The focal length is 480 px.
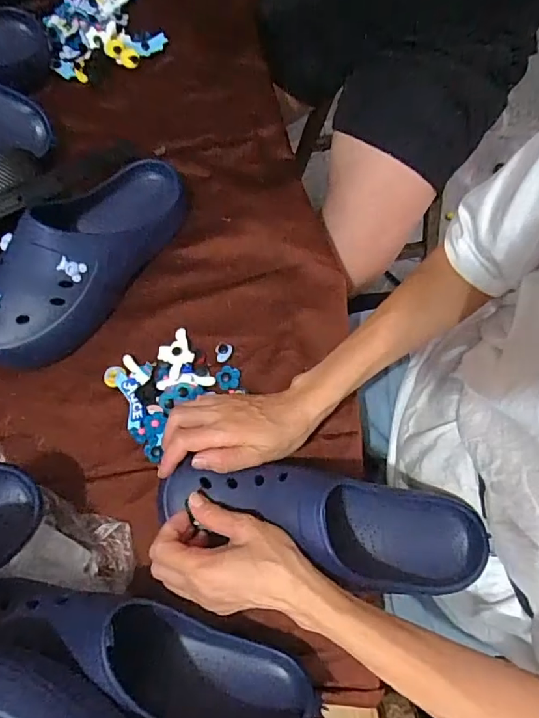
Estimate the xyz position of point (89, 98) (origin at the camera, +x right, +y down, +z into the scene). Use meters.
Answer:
(-0.240, -0.348, 0.646)

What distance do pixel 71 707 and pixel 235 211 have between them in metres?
0.483

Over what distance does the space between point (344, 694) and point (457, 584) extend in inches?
5.42

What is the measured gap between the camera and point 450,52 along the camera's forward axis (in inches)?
26.06

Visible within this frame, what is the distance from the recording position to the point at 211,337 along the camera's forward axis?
532mm

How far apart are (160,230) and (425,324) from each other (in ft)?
1.061

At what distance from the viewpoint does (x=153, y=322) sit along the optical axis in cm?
54.2

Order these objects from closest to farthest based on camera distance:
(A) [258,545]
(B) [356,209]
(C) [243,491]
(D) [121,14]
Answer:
(A) [258,545]
(C) [243,491]
(B) [356,209]
(D) [121,14]

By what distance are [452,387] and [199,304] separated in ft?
0.937

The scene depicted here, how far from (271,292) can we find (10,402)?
0.311 meters

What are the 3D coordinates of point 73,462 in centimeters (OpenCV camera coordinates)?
(-20.6, 10.9, 51.0)

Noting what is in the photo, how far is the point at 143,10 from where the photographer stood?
0.718 meters

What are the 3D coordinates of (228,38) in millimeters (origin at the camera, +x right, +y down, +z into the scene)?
(-63, -494, 745)

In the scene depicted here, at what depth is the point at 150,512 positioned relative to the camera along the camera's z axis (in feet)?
1.587

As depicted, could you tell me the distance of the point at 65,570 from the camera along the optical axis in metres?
0.464

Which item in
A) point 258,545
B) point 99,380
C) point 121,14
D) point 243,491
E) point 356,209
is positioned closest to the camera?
point 258,545

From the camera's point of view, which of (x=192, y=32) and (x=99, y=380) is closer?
(x=99, y=380)

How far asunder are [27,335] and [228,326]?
8.24 inches

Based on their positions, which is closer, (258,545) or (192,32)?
(258,545)

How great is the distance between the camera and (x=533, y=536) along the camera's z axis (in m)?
0.280

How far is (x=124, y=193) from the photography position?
22.67 inches

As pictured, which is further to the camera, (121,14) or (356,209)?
(121,14)

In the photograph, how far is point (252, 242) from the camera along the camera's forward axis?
0.557 meters
